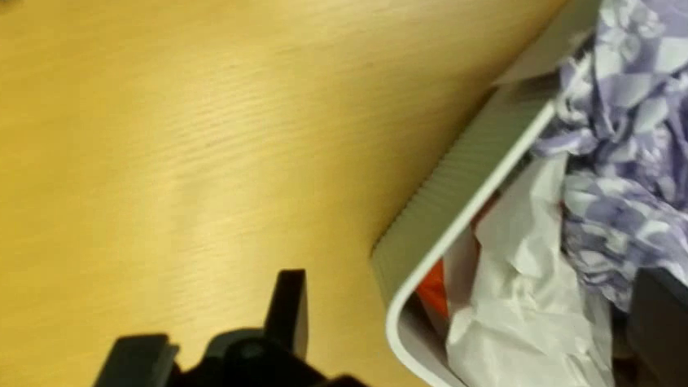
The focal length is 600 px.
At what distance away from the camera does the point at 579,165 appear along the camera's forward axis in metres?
0.285

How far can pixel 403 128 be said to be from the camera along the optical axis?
1.413ft

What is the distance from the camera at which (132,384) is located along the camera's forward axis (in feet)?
0.326

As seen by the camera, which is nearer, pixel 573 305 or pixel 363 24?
pixel 573 305

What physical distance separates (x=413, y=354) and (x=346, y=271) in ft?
0.503

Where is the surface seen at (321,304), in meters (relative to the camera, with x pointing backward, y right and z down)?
(-0.438, -0.017, 0.082)

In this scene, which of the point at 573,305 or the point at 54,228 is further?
the point at 54,228

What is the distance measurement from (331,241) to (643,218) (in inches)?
9.05

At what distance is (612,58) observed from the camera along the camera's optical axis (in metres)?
0.271

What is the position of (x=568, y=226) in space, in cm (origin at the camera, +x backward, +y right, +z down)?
(-28.0, 10.7, 1.6)

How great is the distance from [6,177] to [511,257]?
0.344 m

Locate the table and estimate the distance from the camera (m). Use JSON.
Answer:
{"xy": [129, 203], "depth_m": 0.426}

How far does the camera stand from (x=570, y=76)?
26.8 centimetres

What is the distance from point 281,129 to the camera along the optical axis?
1.398ft

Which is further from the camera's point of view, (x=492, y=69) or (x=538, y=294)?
(x=492, y=69)

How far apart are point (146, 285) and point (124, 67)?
0.499ft

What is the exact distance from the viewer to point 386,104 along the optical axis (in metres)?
0.429

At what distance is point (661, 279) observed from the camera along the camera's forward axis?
14.2 centimetres
